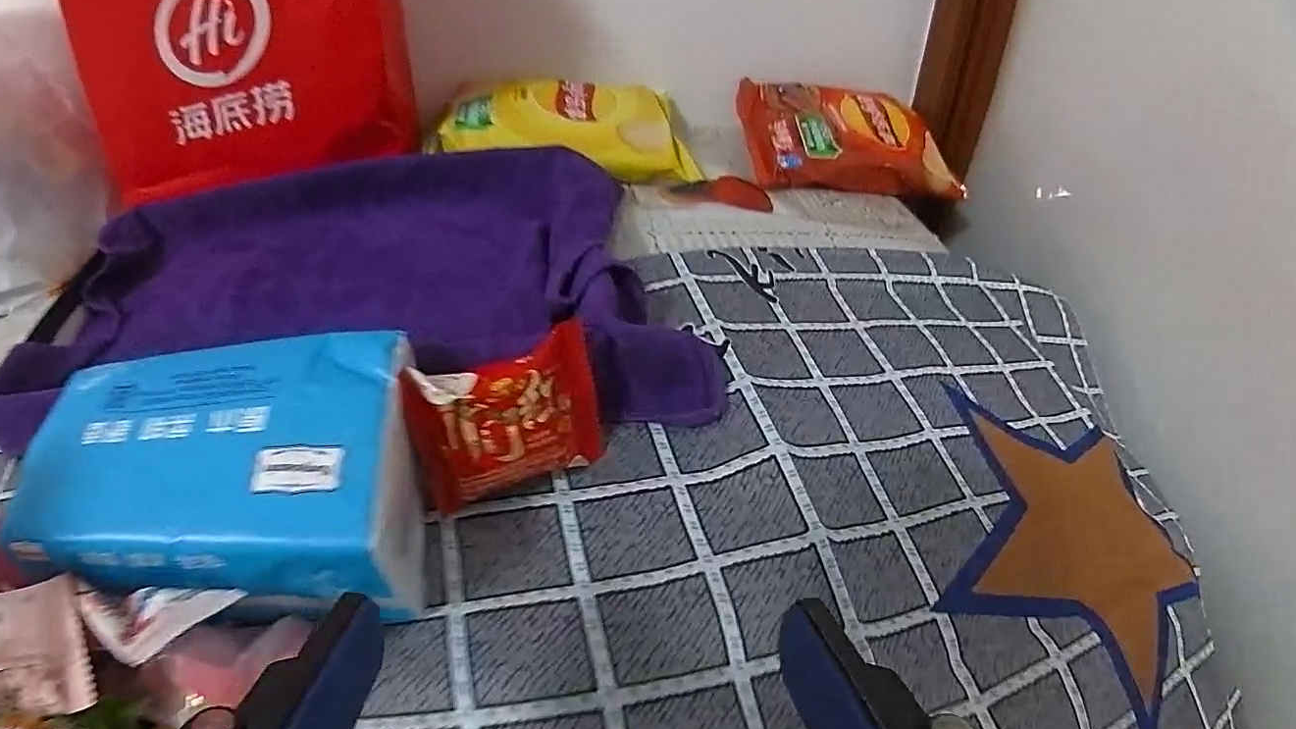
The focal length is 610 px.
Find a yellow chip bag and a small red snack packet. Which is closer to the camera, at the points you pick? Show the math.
Yellow chip bag: pixel (619, 127), depth ≈ 38.2 cm
Small red snack packet: pixel (489, 428), depth ≈ 19.7 cm
Depths: 19.7 < 38.2
Closer to the camera: small red snack packet
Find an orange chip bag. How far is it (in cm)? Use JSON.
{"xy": [810, 135], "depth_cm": 39.5}
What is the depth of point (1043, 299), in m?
0.331
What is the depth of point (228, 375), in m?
0.177
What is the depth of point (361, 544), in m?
0.146
